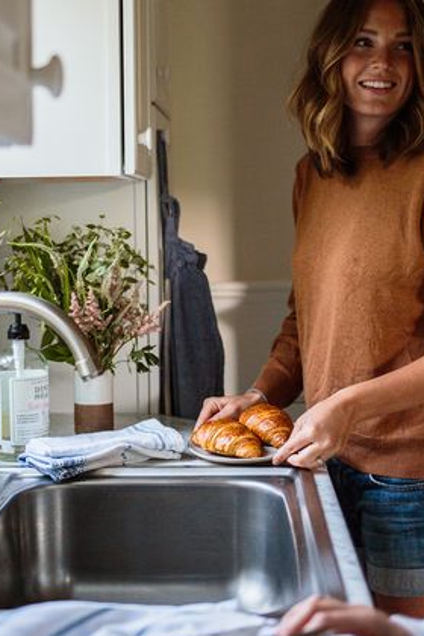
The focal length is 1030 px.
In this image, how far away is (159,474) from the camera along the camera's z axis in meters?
1.64

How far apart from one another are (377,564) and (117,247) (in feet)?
2.51

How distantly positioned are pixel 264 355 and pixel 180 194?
526mm

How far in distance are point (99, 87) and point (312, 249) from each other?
0.50 meters

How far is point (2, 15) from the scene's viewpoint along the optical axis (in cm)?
60

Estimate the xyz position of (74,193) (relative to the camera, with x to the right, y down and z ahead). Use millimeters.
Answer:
(-299, -272, 2222)

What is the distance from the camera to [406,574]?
1.79 m

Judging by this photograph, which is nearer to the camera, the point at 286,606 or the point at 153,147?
the point at 286,606

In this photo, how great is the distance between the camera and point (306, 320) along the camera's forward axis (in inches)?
77.1

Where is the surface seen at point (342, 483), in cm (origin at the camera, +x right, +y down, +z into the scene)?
(23, 29, 186)

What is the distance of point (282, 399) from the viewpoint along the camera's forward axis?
6.81ft

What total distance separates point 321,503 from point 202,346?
3.25 ft

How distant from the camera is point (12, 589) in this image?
1.46 m

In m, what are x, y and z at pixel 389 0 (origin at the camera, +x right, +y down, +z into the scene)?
(0.33, -0.59, 1.88)

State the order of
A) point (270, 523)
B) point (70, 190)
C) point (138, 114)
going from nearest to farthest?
point (270, 523)
point (138, 114)
point (70, 190)

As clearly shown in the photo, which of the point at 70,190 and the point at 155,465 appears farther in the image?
the point at 70,190

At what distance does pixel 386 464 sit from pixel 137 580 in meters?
0.49

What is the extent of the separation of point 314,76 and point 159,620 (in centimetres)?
128

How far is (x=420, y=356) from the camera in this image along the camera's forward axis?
1819 mm

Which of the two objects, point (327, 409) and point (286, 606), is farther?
point (327, 409)

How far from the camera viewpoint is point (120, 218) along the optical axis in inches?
88.3

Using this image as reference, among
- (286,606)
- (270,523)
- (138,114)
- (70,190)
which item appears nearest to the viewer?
(286,606)

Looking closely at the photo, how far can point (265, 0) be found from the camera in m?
2.94
